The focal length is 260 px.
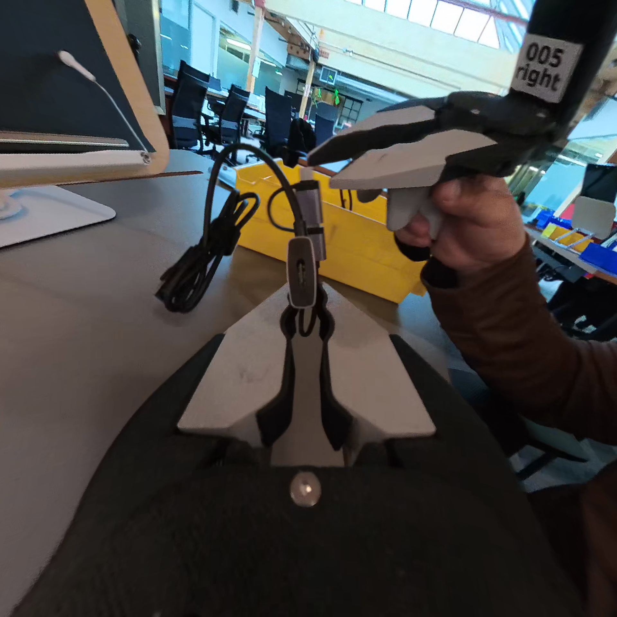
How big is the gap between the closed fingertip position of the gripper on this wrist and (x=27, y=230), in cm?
32.0

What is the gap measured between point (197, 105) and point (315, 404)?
10.256ft

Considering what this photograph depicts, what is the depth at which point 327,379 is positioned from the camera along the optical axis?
0.08 meters

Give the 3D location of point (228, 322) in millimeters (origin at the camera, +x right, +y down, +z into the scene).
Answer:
(-78, 14, 255)

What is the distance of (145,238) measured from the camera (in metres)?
0.33

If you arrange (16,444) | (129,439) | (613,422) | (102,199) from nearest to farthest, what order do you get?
(129,439) → (16,444) → (613,422) → (102,199)

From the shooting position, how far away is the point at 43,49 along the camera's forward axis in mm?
224

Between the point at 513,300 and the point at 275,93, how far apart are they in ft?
7.58

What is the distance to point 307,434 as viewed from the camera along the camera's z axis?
18.8 centimetres

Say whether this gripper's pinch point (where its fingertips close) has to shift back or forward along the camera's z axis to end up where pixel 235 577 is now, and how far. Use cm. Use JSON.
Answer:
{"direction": "back", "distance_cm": 11.2}

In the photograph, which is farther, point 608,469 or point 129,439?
point 608,469

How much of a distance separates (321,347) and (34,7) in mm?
389

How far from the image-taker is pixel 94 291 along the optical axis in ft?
0.77

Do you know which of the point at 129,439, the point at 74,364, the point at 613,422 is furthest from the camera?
the point at 613,422

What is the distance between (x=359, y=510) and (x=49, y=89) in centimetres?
37.3

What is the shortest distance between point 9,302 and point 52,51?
226 mm

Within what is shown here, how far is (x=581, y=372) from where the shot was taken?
0.30 m

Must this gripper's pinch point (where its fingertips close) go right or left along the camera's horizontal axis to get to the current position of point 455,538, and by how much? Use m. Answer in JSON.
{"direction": "right", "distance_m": 0.025}

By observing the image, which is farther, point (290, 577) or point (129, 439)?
point (129, 439)

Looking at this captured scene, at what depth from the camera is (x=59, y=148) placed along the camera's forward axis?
22.8 cm

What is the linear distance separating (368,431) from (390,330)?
0.28 m

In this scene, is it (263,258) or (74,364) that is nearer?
(74,364)

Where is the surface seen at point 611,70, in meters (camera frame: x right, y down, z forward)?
(4.980, -3.916, 4.260)

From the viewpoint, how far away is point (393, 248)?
332 millimetres

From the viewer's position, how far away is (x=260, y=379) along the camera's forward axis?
77mm

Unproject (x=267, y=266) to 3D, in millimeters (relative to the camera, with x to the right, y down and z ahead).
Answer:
(-57, -59, 364)

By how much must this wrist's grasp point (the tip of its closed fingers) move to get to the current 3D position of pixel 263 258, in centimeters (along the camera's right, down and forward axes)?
(-6.6, -5.8, 22.9)
